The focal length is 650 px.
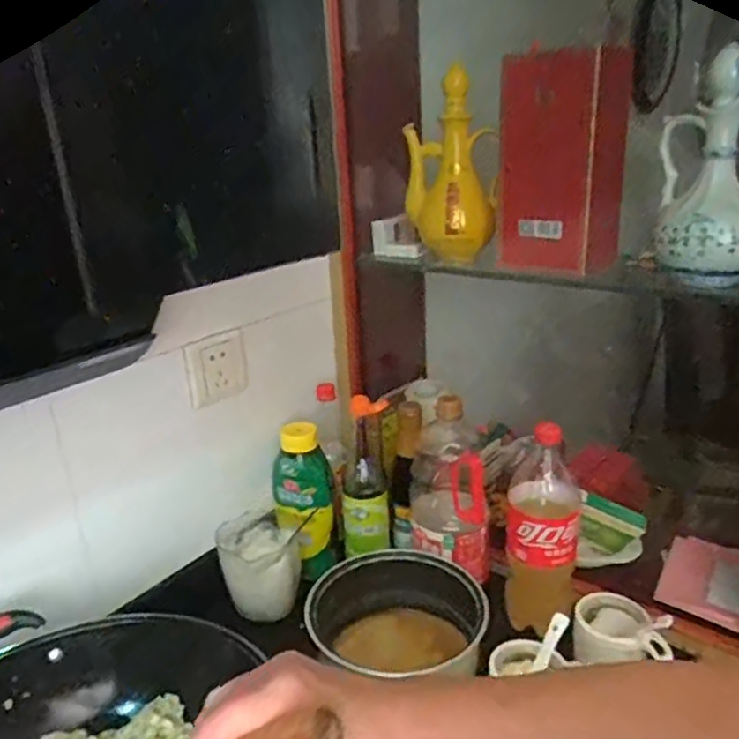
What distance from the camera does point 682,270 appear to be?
0.751m

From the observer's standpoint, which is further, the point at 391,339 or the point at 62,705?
the point at 391,339

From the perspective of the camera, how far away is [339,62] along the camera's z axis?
824mm

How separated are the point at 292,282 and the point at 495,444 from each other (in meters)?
0.514

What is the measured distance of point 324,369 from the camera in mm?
1072

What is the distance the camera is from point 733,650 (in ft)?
2.654

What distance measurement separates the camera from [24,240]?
26.06 inches

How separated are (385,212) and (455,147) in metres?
0.209

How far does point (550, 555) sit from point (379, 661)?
0.908 feet

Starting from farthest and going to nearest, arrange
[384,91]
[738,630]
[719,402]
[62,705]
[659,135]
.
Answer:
[719,402]
[384,91]
[738,630]
[659,135]
[62,705]

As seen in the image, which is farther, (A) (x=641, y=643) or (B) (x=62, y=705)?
(A) (x=641, y=643)

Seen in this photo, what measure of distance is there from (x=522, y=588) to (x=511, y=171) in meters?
0.558

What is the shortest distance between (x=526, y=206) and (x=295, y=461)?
46.3 cm

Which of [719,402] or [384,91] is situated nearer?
[384,91]

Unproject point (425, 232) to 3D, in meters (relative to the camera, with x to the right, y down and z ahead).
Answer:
(0.081, -0.199, 0.938)

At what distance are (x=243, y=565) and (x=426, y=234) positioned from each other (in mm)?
524

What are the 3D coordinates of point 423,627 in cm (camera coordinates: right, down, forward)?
(7.2, 34.2, 85.8)

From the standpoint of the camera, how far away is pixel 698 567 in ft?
3.193

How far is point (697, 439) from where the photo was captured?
1.168 m

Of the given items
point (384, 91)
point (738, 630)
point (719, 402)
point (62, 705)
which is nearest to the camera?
point (62, 705)

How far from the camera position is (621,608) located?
80.5 centimetres

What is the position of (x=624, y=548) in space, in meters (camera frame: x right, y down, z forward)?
(0.366, 0.257, 0.927)

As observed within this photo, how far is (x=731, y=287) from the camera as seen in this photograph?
0.726 metres
